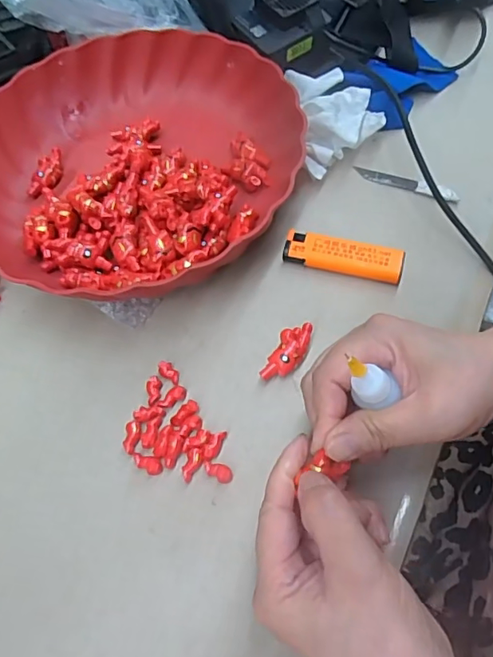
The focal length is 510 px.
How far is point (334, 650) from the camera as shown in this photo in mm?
205

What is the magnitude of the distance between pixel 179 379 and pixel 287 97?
0.712ft

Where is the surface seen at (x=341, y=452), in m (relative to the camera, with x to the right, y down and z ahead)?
(0.046, 0.059, 0.246)

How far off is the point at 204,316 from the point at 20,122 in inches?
9.11

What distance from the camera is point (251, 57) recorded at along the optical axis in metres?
0.39

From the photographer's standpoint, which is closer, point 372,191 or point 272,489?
point 272,489

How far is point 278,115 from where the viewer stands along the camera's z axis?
15.04 inches

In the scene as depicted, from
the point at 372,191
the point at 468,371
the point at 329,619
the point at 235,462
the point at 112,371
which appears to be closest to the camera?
the point at 329,619

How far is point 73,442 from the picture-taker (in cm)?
31.7

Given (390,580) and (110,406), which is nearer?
(390,580)

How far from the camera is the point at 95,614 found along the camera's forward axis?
0.27 meters

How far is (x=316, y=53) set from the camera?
432 mm

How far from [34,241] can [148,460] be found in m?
0.17

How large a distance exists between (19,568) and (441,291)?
0.30 m

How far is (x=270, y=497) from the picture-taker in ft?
0.80

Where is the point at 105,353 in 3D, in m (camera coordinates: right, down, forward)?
(-0.091, 0.016, 0.342)

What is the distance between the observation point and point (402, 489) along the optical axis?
287 mm

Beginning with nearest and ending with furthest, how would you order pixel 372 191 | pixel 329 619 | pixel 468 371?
pixel 329 619 < pixel 468 371 < pixel 372 191

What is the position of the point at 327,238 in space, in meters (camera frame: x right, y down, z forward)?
(0.056, -0.063, 0.348)

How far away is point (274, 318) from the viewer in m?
0.34

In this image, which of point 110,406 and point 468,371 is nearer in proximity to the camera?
point 468,371

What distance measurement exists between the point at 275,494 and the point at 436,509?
0.606ft

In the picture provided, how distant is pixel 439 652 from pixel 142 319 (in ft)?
0.82
